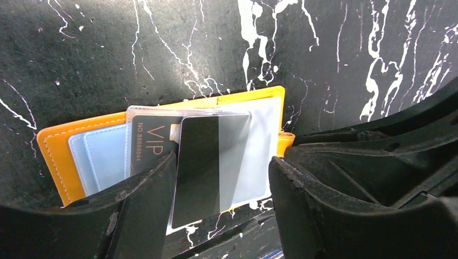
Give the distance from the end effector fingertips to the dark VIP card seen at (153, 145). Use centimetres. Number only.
4.3
